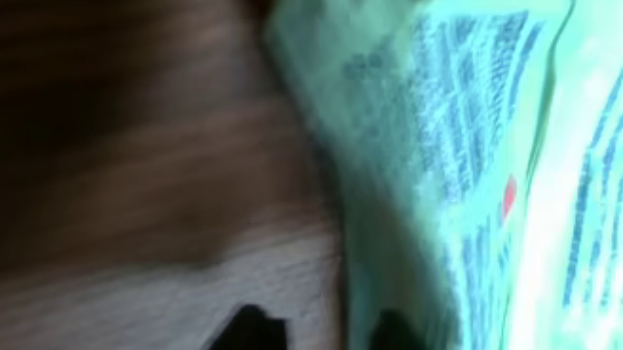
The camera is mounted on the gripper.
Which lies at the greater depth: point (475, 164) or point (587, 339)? Point (587, 339) is further away.
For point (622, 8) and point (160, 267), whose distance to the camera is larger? I think point (160, 267).
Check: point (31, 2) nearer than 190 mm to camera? yes
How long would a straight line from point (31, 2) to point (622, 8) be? About 78 mm apart.
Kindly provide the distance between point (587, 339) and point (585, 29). About 55 mm.
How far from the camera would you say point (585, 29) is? Estimated at 79 mm.
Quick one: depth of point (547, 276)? Estimated at 96 mm.
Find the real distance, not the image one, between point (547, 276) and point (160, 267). Best guess: 62 mm.
